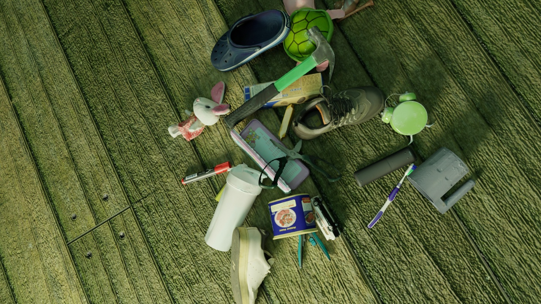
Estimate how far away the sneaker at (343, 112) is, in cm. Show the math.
Edges: (292, 125), (384, 96)
Actual size across the line of sight ≈ 22.8 cm
Size in pixels = √((384 - 292)² + (125 - 96)²) = 96 px
Focal length ≈ 390 px
Distance = focal length · actual size / size in pixels = 390 · 22.8 / 96 = 92.6 cm
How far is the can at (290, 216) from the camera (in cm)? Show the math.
Edges: (271, 220), (313, 212)
Actual size across the line of sight ≈ 10.5 cm
Size in pixels = √((313 - 271)² + (220 - 212)²) = 43 px
Distance = focal length · actual size / size in pixels = 390 · 10.5 / 43 = 95.2 cm
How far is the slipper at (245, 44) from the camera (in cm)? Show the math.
Edges: (210, 62), (289, 16)
Actual size across the line of sight ≈ 23.2 cm
Size in pixels = √((289 - 210)² + (62 - 16)²) = 91 px
Distance = focal length · actual size / size in pixels = 390 · 23.2 / 91 = 99.4 cm
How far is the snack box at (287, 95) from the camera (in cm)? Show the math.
Edges: (243, 99), (322, 85)
Actual size across the line of sight ≈ 20.6 cm
Size in pixels = √((322 - 243)² + (99 - 85)²) = 80 px
Distance = focal length · actual size / size in pixels = 390 · 20.6 / 80 = 100.4 cm
